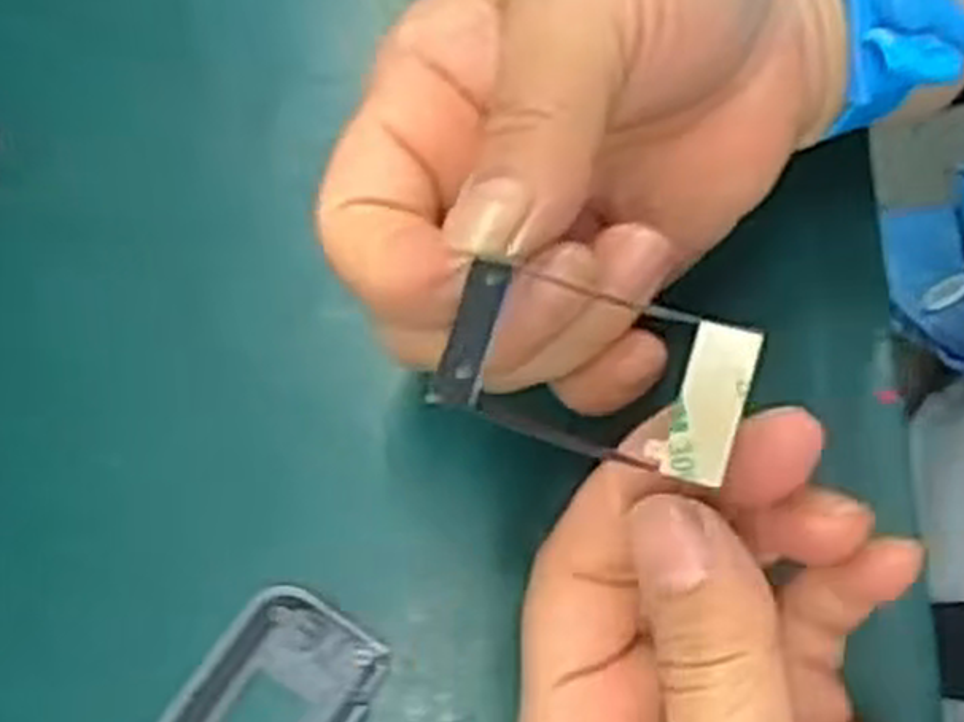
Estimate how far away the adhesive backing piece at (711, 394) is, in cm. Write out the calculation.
Endpoints: (728, 324), (679, 481)
True size ≈ 2.7 cm
Apparent size = √((728 − 679)² + (481 − 324)²) = 164 px
Focal length ≈ 1260 px
Distance from the camera = focal length × true size ÷ apparent size = 1260 × 2.7 ÷ 164 = 20.7 cm
